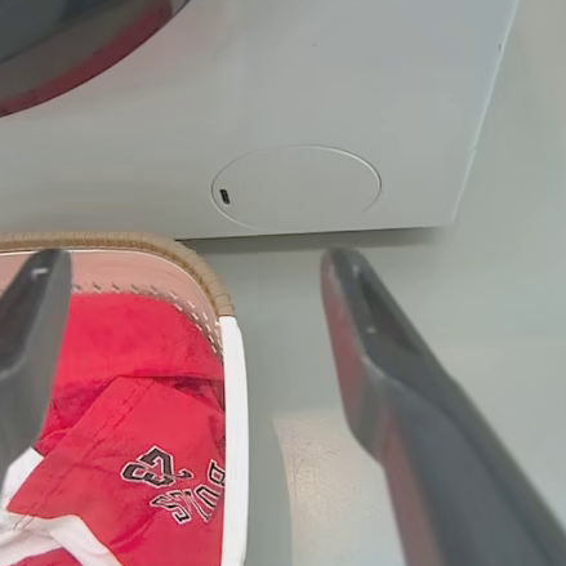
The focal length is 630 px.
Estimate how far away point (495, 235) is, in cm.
49.3
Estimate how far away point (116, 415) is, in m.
0.33
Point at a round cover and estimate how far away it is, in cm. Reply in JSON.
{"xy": [297, 185], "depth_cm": 43.3}
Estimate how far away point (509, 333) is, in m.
0.45
